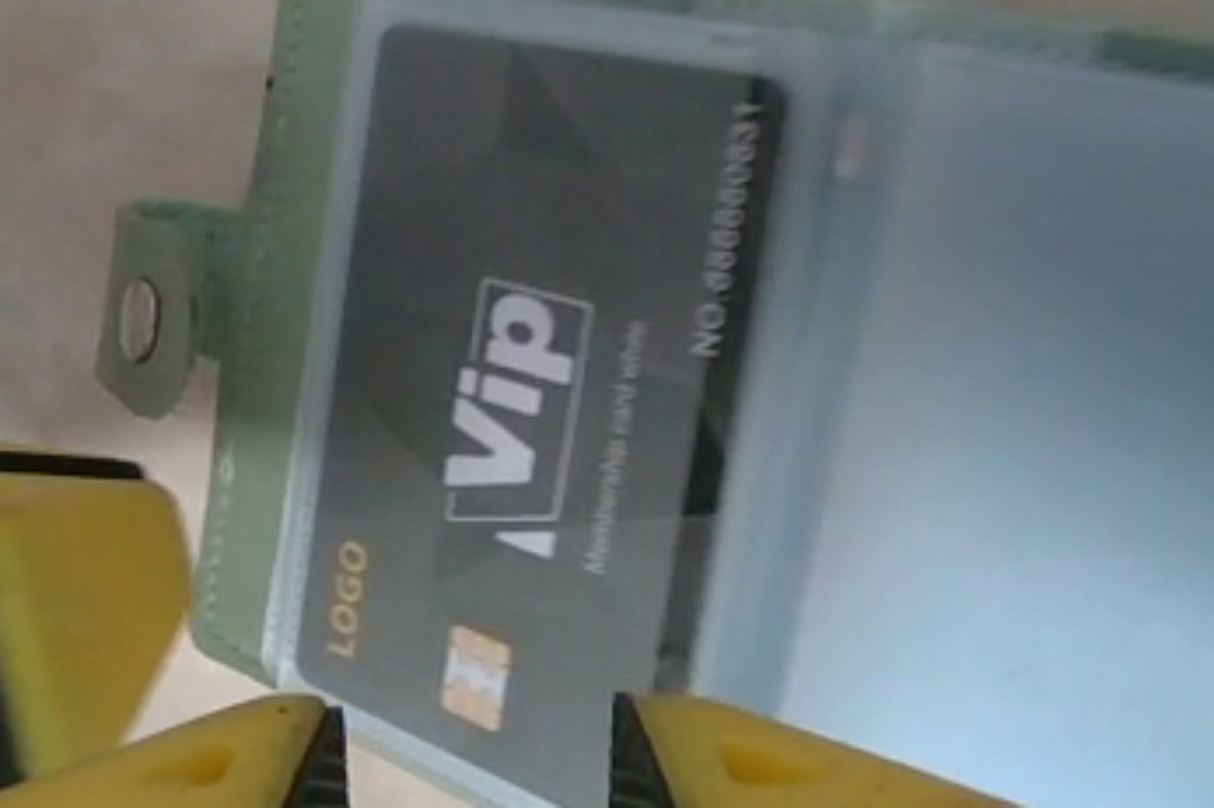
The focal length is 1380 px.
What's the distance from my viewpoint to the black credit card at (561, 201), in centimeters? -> 16.4 cm
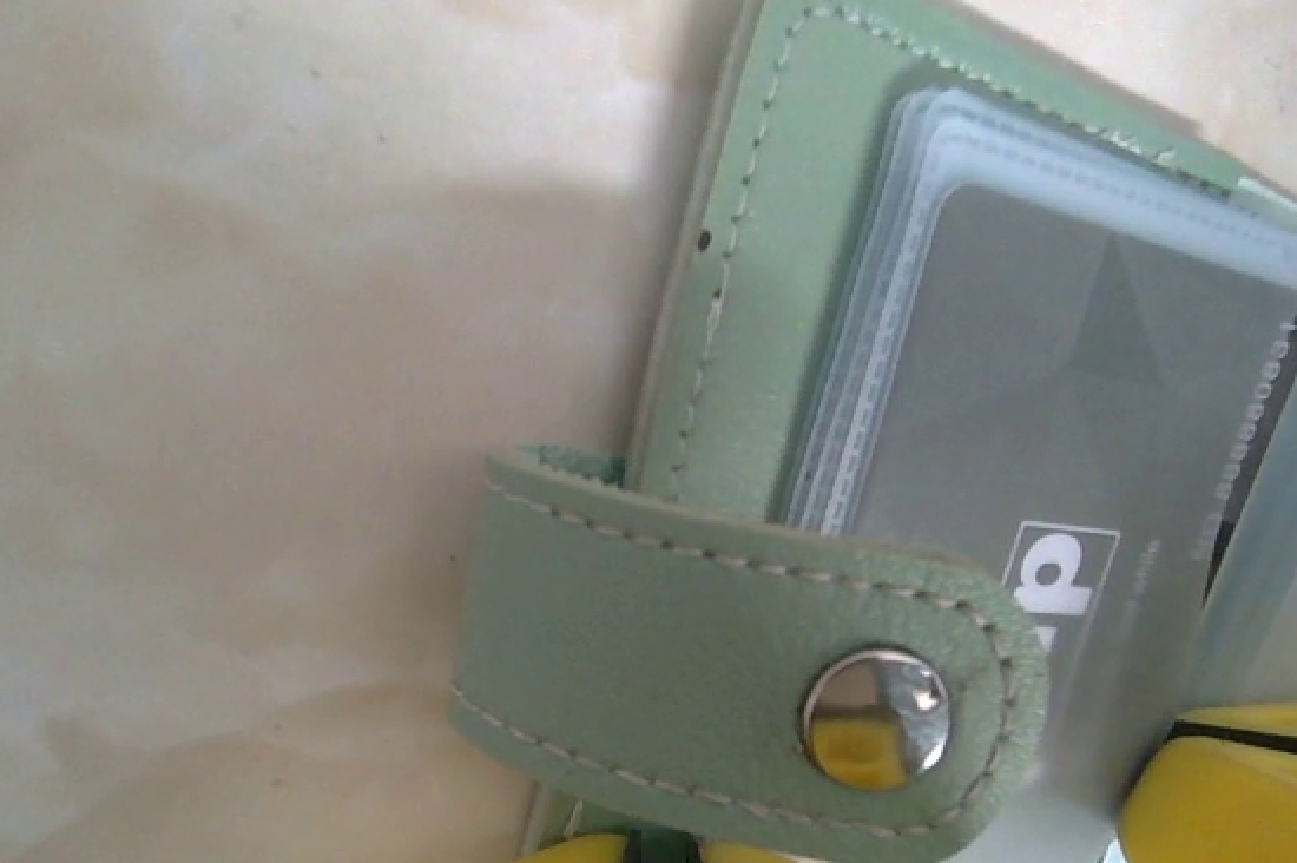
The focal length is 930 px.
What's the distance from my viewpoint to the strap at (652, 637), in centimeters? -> 6.2 cm
